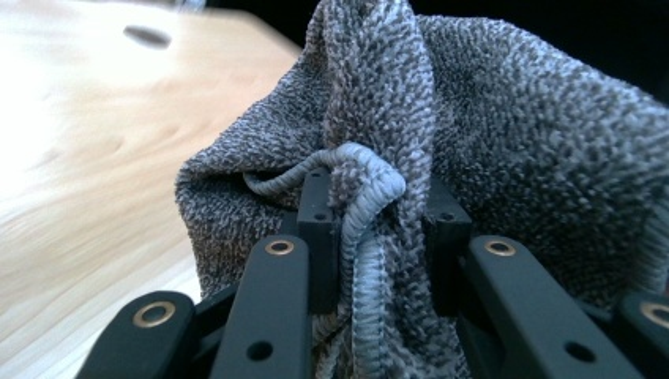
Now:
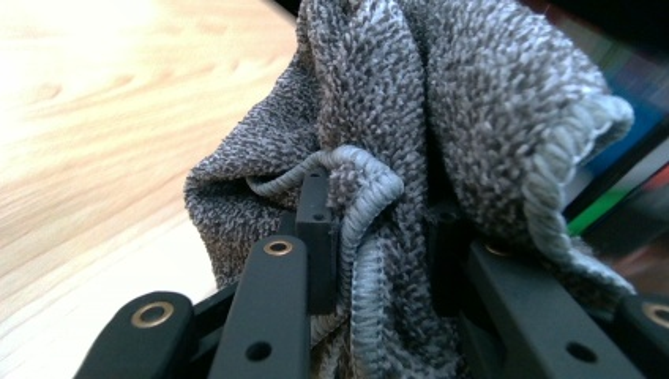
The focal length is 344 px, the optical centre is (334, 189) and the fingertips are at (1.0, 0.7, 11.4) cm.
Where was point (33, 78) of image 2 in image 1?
[100, 134]
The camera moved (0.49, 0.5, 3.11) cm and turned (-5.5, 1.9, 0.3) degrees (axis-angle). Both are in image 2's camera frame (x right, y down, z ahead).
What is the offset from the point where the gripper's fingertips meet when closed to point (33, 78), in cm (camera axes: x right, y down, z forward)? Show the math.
Same point in image 1: (100, 134)
Lens distortion: small
With the camera's turn undone = (100, 134) rotated by (5.5, -1.9, -0.3) degrees = (77, 99)
Shift in x = 77 - 33 = 44 px
Pixels from centre = 77 - 334 = -257 px
Depth = (focal length × move right - pixels from centre × move ahead) / shift = (344 × 0.49 - (-257) × 3.11) / 44 = (168.56 - (-799.27)) / 44 = 967.83 / 44 = 22.0 cm
Right of the camera ≈ -19.4 cm
Down from the camera ≈ -7.2 cm
Offset = (right, down, depth) - fingertips = (-19.4, -7.2, 22.0) - (1.0, 0.7, 11.4) = (-20.4, -7.9, 10.6) cm
Between the fingers? no
